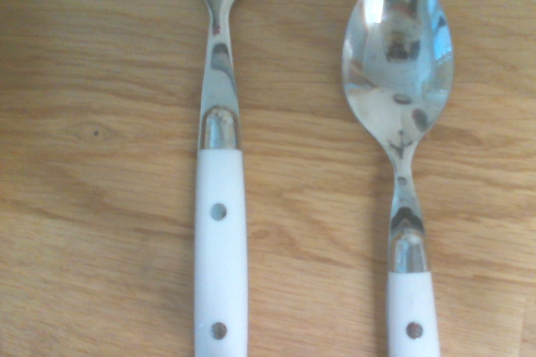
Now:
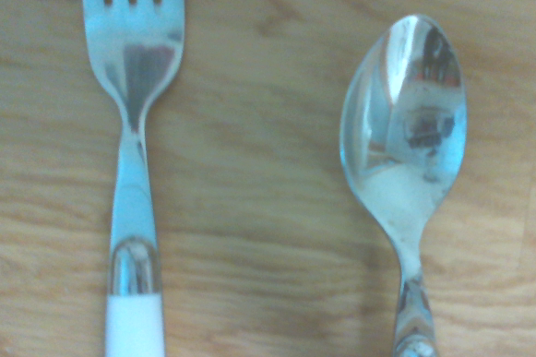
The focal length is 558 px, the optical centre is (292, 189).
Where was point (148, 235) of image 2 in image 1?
[232, 105]
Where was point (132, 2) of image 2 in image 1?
out of view
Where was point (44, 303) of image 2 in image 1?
[140, 165]
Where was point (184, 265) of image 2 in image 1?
[259, 135]
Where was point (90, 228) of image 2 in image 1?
[180, 103]
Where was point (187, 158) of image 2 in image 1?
[261, 47]
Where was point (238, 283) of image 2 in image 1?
[304, 151]
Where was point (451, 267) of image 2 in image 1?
[486, 138]
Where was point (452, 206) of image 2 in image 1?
[486, 87]
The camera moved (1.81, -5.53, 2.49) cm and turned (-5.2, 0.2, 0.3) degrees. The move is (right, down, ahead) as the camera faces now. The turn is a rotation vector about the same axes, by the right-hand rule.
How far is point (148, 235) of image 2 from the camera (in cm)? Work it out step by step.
Match in image 1: (232, 105)
Lens distortion: small
Without the rotation = (232, 105) rotated by (5.2, -0.2, -0.3) degrees = (228, 53)
Disparity in y = 53 - 235 = -182 px
Pixels from centre = 53 - 189 = -136 px
Depth = (focal length * move down - pixels from centre * move ahead) / disparity = (558 * (-5.53) - (-136) * 2.49) / (-182) = (-3085.74 - (-338.64)) / (-182) = -2747.1 / (-182) = 15.1 cm
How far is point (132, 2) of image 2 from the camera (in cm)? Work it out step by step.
Match in image 1: out of view, so can't triangulate
Estimated depth ≈ 15.4 cm
